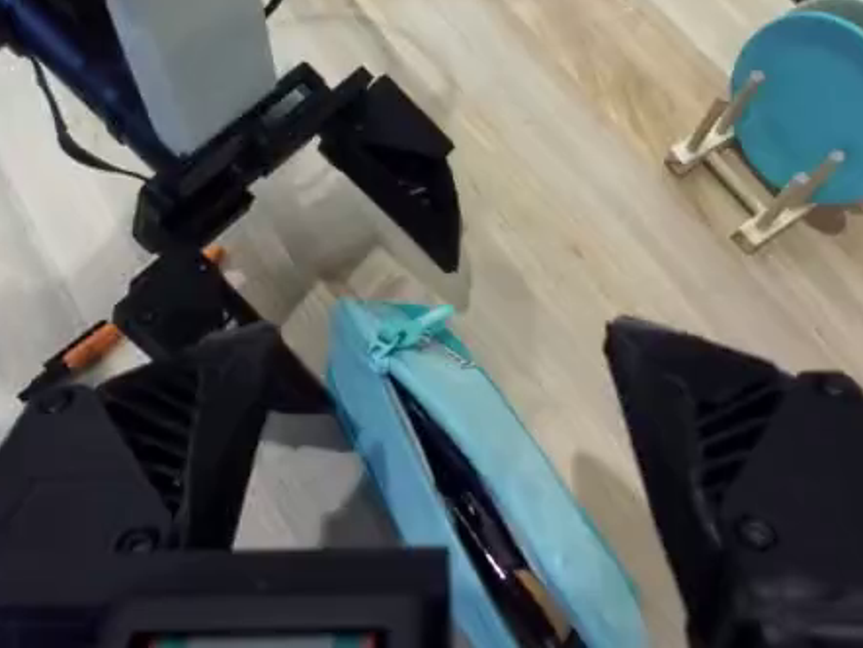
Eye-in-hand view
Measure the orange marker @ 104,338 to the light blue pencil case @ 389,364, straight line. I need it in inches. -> 8.2 inches.
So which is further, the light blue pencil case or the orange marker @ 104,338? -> The orange marker.
